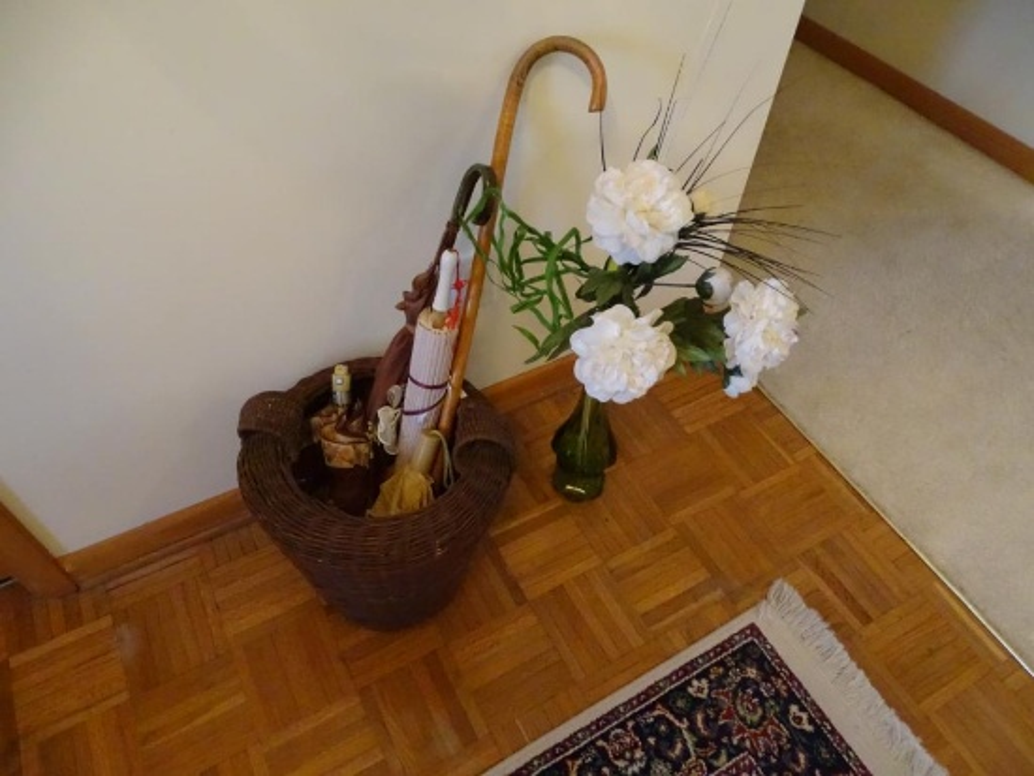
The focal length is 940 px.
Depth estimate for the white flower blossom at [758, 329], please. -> 116.8 centimeters.
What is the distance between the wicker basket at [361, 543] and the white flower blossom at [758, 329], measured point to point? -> 58.0 centimeters.
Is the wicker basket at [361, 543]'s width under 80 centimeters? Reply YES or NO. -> YES.
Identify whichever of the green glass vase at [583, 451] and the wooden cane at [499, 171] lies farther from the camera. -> The green glass vase.
